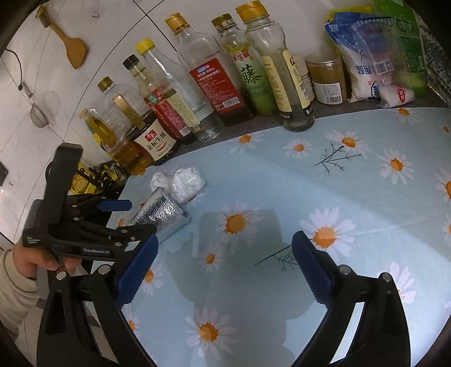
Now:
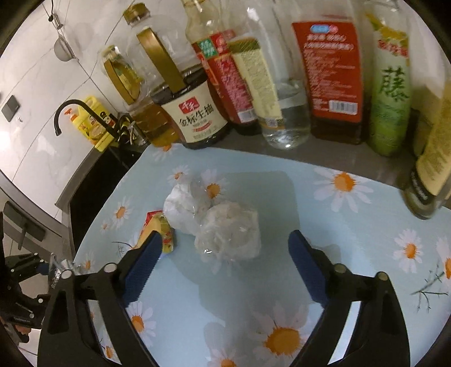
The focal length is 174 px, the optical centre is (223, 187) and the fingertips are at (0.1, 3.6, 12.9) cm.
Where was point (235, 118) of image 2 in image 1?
[179, 135]
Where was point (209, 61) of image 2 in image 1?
[155, 106]
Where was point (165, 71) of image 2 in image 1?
[131, 117]
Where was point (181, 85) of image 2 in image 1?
[143, 124]
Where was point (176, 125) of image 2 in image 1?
[146, 150]
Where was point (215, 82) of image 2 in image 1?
[162, 117]
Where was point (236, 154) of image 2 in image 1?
[186, 155]
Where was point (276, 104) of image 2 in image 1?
[194, 116]
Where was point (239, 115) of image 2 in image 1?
[181, 132]
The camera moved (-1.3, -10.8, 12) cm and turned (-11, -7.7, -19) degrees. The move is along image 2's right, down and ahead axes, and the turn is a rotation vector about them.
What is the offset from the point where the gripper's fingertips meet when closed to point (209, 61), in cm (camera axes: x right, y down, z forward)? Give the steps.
Match in image 1: (155, 106)
Lens distortion: too large to triangulate
Depth ≈ 16.0 cm
Right of the camera ≈ -1.5 cm
Down from the camera ≈ -14.3 cm
Offset = (right, down, depth) - fingertips = (-1.5, -14.3, 16.0) - (0.1, 3.6, 12.9) = (-1.6, -17.9, 3.1) cm
Between the fingers? no
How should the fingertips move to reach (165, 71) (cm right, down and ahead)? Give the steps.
Match in image 1: (131, 117)
Lens distortion: too large to triangulate
Depth ≈ 16.8 cm
Right of the camera ≈ -7.1 cm
Down from the camera ≈ -14.2 cm
Offset = (right, down, depth) - fingertips = (-7.1, -14.2, 16.8) - (0.1, 3.6, 12.9) = (-7.2, -17.8, 3.9) cm
Between the fingers? no
